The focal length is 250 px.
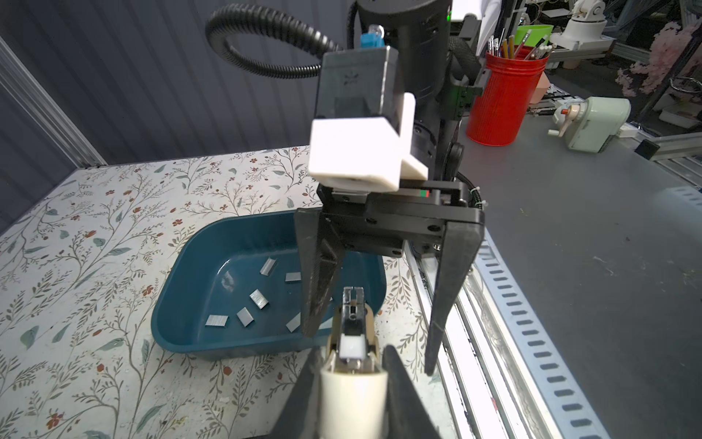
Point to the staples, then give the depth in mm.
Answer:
(259,298), 320 mm

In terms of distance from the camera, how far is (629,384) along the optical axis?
0.244 meters

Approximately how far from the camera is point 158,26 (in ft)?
1.574

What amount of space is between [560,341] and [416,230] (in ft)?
0.842

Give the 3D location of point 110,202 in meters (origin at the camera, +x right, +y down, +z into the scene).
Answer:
(-0.481, -0.032, 0.491)

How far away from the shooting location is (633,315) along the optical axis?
286 millimetres

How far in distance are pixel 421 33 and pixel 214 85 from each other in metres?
0.577

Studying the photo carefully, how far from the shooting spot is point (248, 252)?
1.221ft

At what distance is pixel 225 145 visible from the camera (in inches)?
25.73

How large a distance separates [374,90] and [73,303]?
0.496 meters

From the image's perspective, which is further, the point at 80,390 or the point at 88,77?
the point at 88,77

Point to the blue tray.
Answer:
[235,351]

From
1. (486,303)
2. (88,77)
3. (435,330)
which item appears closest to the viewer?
(435,330)

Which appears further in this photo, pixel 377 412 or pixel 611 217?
pixel 611 217

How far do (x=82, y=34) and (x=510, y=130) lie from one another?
34.50 inches

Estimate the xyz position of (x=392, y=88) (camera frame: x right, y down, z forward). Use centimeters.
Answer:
(1.4, -4.1, 8.3)

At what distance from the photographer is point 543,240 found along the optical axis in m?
0.366

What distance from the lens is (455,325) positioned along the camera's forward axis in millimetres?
293

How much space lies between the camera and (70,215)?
47.0cm
